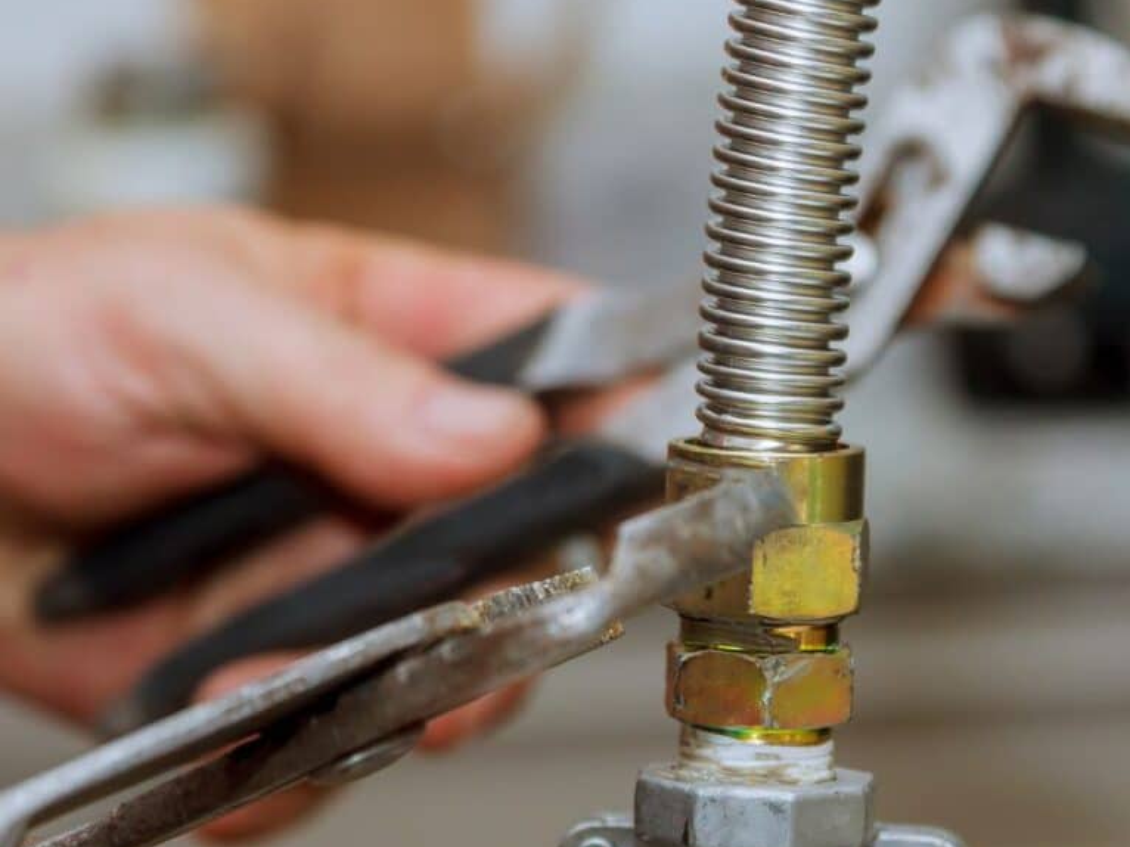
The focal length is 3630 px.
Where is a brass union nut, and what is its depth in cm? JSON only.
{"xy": [760, 689], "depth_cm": 51.1}
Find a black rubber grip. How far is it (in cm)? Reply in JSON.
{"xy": [415, 567], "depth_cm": 66.7}
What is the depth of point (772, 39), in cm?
50.6
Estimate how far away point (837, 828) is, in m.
0.504
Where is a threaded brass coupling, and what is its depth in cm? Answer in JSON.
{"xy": [775, 604], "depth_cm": 51.0}
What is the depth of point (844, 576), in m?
0.512
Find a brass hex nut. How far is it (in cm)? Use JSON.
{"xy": [794, 552], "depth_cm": 50.7}
